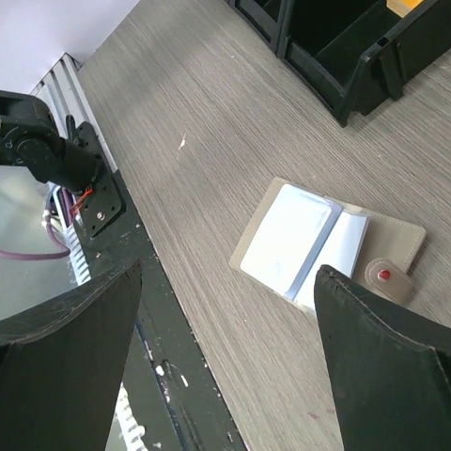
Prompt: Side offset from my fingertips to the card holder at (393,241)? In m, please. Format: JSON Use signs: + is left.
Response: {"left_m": -0.136}

